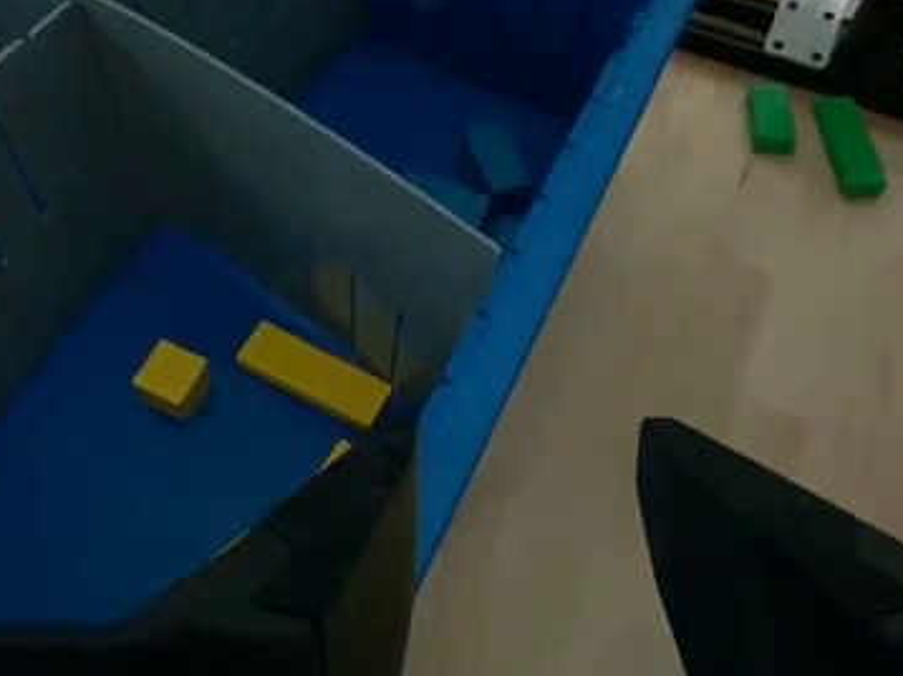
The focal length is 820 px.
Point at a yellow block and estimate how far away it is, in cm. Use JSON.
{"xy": [314, 377], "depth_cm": 47.5}
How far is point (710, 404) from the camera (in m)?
0.503
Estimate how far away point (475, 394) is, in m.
0.272
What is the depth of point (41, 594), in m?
0.406
